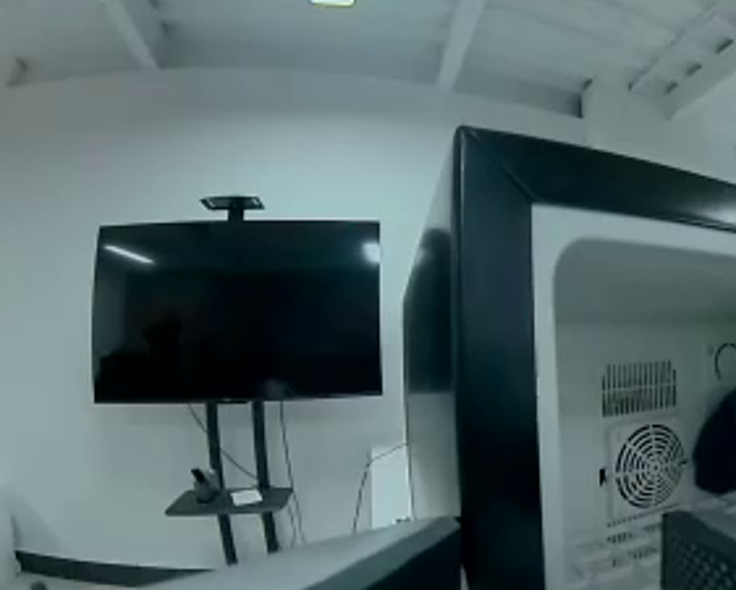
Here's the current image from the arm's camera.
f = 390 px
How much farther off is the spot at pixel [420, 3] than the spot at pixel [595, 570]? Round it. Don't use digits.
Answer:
one hundred sixty-four centimetres
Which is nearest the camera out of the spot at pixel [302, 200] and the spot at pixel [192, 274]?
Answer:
the spot at pixel [192, 274]
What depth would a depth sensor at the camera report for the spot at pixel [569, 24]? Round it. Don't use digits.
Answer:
one hundred seventy-four centimetres
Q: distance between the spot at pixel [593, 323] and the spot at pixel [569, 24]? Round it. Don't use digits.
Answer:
two hundred twenty-three centimetres
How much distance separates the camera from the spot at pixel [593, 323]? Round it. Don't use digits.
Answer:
thirty centimetres
